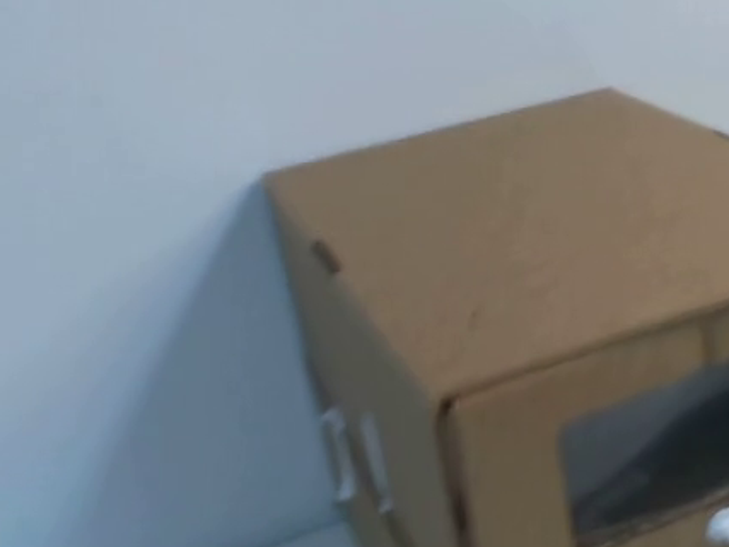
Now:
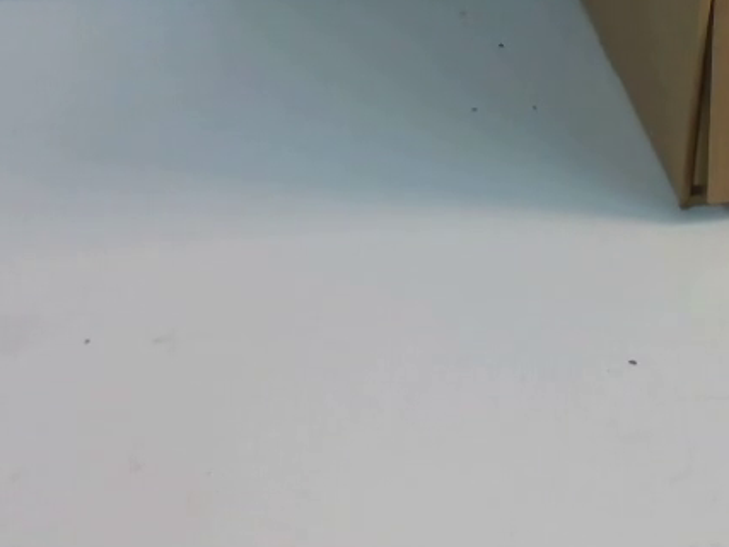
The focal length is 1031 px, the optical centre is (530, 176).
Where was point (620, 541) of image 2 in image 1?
out of view
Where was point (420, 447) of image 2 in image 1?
out of view
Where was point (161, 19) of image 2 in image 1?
out of view
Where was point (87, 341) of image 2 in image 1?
out of view
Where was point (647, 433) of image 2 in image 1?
out of view
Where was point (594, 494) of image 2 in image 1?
out of view
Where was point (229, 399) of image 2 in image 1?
out of view
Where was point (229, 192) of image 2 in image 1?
out of view
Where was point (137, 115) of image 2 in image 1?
out of view
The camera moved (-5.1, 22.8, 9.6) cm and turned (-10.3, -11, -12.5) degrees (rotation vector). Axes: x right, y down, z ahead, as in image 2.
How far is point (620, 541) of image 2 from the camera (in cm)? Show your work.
In image 1: out of view, so can't triangulate
Depth ≈ 29.0 cm
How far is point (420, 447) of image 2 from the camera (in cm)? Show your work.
In image 1: out of view, so can't triangulate
Depth ≈ 31.9 cm
